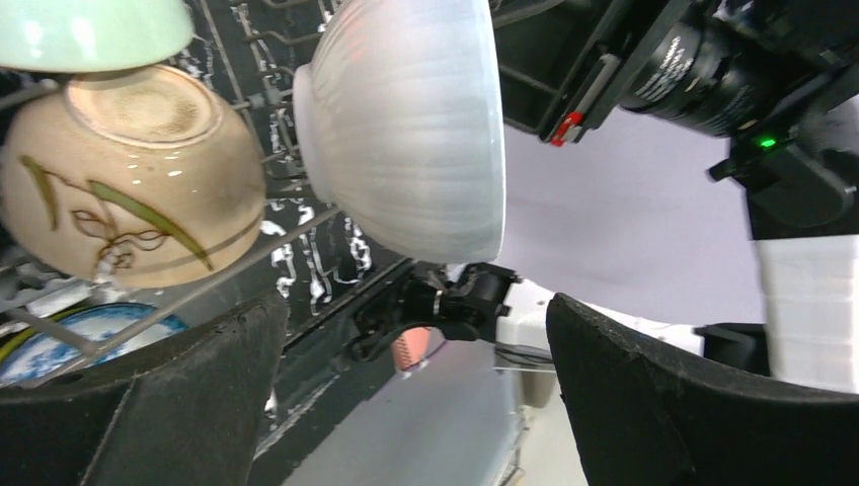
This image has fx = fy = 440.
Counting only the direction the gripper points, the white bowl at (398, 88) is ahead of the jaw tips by 28 millimetres.
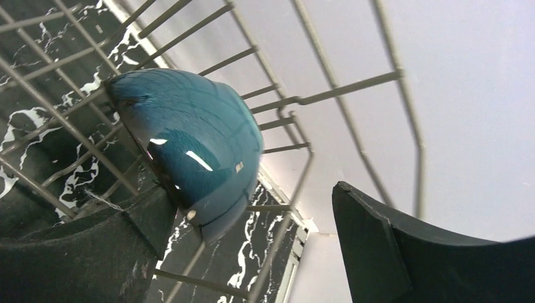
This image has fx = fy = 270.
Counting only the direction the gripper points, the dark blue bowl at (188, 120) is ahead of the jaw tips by 7 millimetres.
